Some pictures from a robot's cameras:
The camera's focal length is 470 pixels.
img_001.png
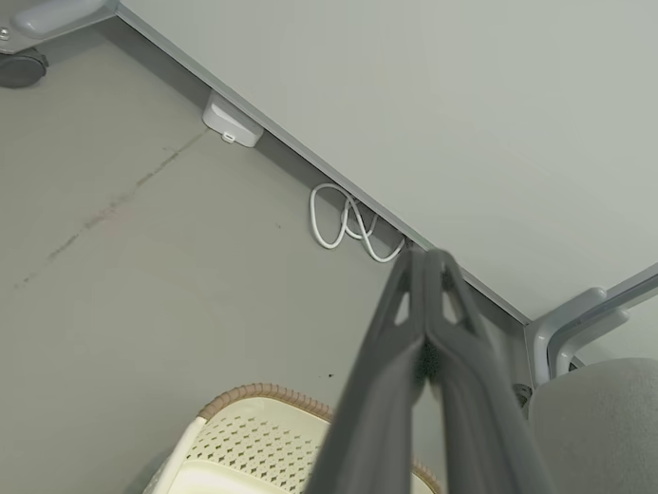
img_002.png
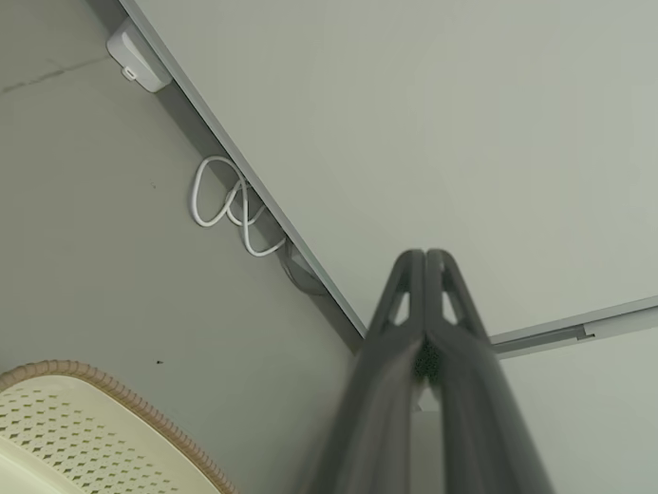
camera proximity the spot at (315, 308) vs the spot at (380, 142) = spot at (380, 142)
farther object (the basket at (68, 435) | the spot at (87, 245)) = spot at (87, 245)
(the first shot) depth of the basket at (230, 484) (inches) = 20.1
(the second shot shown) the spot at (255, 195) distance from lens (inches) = 36.1
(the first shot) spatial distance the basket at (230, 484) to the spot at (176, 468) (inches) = 7.7
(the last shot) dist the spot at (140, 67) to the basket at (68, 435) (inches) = 20.5
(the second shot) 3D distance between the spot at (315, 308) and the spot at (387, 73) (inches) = 20.0
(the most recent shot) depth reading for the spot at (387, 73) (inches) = 25.4
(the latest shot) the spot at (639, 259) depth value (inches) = 27.7
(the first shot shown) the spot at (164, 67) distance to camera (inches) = 32.4
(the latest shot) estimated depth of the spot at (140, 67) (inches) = 29.6
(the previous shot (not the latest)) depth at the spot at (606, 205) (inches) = 27.5
